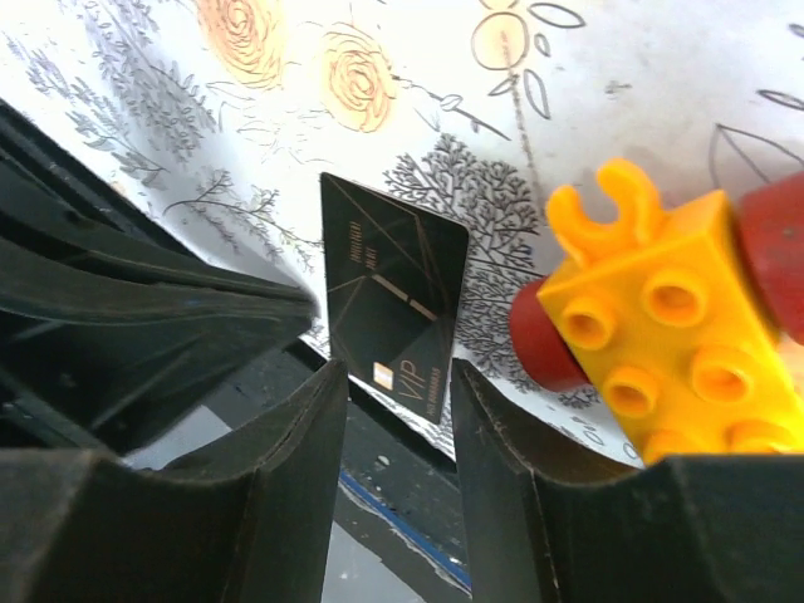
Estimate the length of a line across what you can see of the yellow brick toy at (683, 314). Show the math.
Actual size ~ 3.1 cm
Opposite edges: (576, 356), (751, 288)
Size in pixels = sqrt((751 - 576)**2 + (356 - 288)**2) = 188 px
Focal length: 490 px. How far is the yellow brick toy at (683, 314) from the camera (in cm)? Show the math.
Depth = focal length * actual size / size in pixels = 490 * 3.1 / 188 = 8.1 cm
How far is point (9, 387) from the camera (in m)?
0.121
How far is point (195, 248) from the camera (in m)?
0.225
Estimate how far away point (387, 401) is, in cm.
19.8
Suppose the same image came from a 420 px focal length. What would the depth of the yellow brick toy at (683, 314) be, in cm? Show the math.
Depth = focal length * actual size / size in pixels = 420 * 3.1 / 188 = 6.9 cm
